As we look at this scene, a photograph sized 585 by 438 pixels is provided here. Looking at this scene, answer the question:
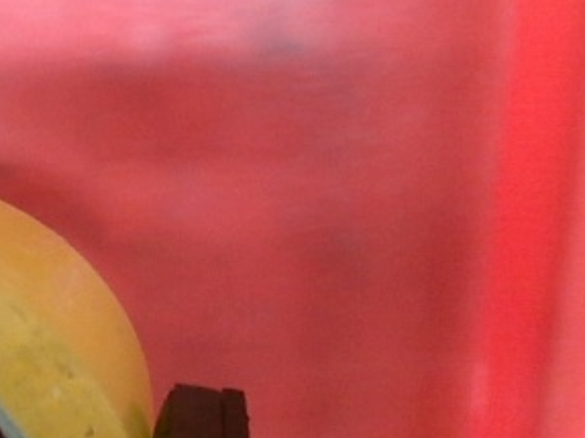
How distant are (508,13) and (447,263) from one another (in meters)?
0.071

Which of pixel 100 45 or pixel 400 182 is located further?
pixel 400 182

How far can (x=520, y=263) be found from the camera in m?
0.228

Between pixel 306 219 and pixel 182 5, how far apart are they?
0.224 ft

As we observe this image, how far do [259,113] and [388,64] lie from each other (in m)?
0.036

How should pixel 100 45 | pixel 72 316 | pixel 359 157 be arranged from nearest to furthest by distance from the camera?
pixel 72 316 → pixel 100 45 → pixel 359 157

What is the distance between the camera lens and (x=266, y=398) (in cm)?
24.0

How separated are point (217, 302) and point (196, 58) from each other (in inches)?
2.77

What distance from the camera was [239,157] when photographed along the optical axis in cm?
21.6

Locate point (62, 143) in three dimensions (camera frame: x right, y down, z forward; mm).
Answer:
(-62, -20, 206)

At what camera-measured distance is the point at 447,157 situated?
0.741ft

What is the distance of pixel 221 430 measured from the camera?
137 mm

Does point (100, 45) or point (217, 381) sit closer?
point (100, 45)

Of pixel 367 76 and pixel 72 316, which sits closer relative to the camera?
pixel 72 316

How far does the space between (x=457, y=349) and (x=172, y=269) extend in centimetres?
8.7

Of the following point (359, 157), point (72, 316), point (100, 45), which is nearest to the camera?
point (72, 316)

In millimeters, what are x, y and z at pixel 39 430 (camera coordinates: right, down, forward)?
(-39, 33, 120)

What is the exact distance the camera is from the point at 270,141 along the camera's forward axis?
216 mm

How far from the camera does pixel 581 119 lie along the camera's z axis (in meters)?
0.206

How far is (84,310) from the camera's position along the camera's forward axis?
0.135 m

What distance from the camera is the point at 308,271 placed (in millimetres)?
230

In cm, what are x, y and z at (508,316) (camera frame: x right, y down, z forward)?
(5.9, 2.7, 23.5)

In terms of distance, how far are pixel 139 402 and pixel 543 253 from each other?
0.126 metres
